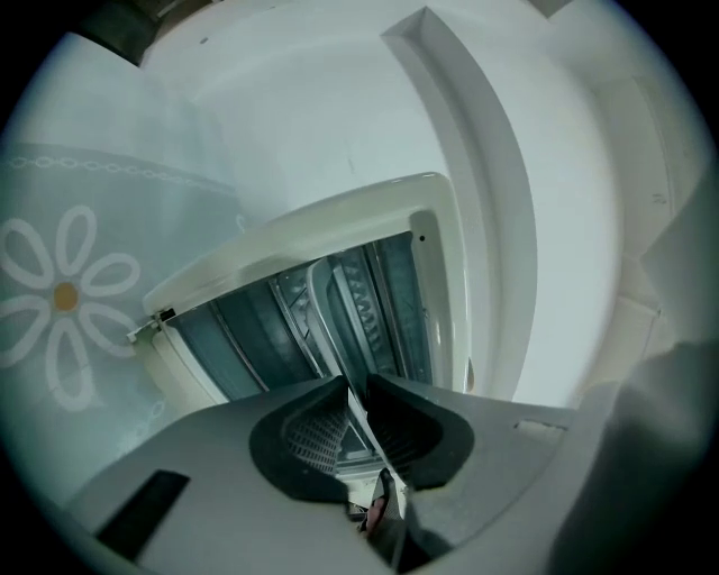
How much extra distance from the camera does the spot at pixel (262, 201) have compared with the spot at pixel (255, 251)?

Close to 30.6 cm.

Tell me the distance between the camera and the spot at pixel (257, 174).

Roughly 36.8 cm from the viewpoint.

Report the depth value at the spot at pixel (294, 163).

Somewhere near 37.4 cm.

